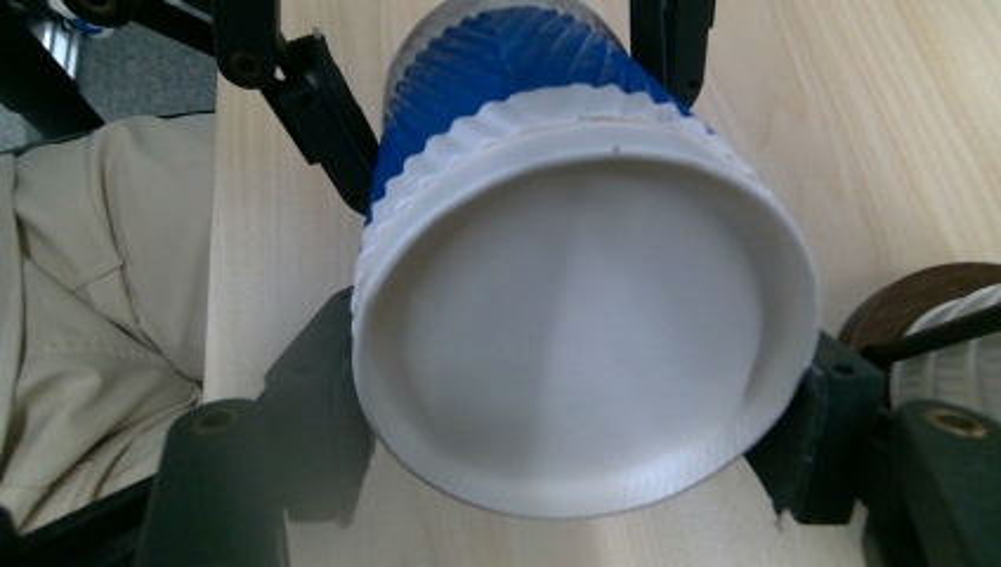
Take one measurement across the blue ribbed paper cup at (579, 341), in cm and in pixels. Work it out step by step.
Actual size ≈ 7.1 cm
Endpoints: (551, 515), (627, 56)
Size in the image = √((627 − 551)² + (515 − 56)²) = 465 px
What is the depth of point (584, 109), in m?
0.06
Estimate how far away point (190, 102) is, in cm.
99.5
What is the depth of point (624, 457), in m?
0.08
